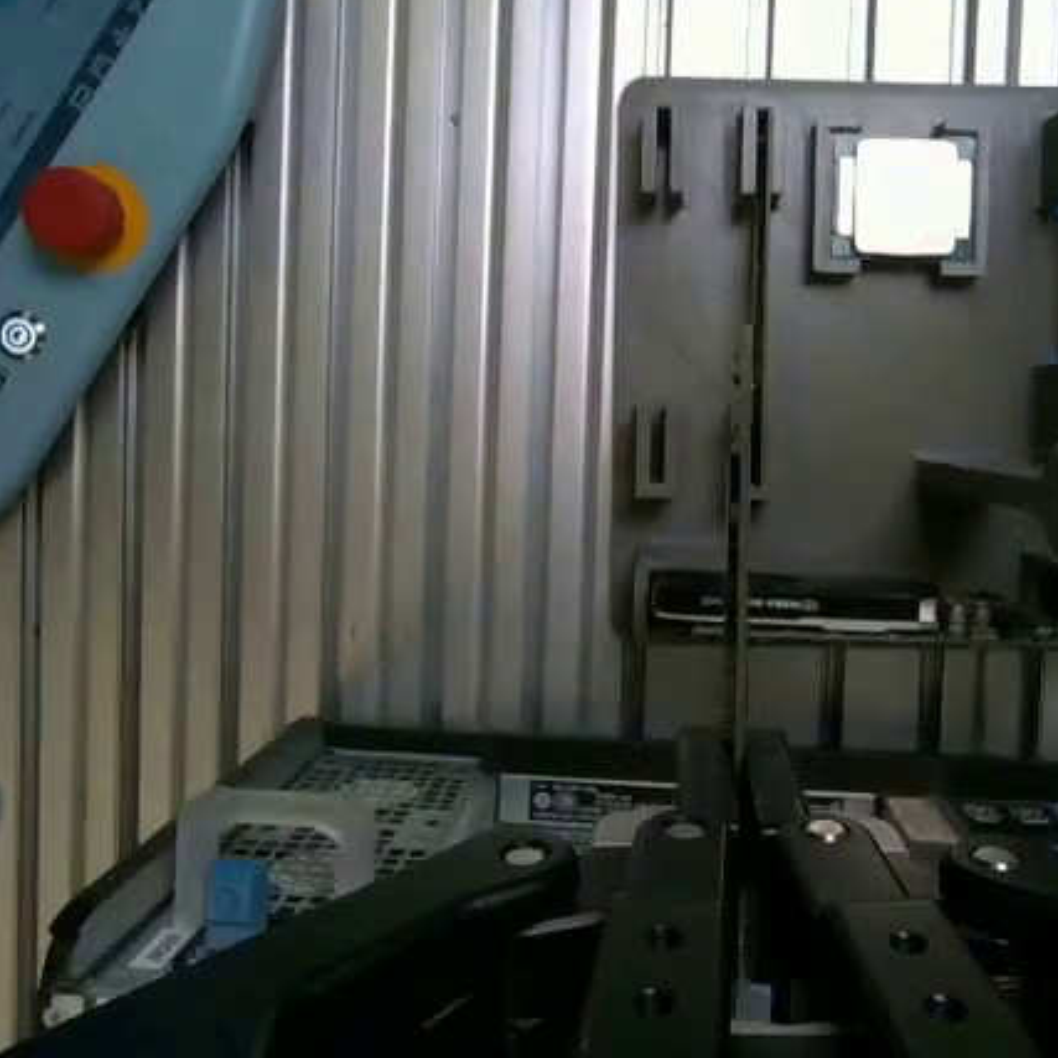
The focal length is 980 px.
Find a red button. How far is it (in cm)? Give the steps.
Location: (70, 209)
Edges: (54, 254), (93, 177)
Span in pixels = √((93 - 54)² + (254 - 177)²) = 86 px
Actual span ≈ 2.9 cm
Distance from the camera = focal length · actual span / span in pixels = 980 · 2.9 / 86 = 33.0 cm
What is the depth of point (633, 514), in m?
0.380
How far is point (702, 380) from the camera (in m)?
0.374
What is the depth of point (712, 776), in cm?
12.8
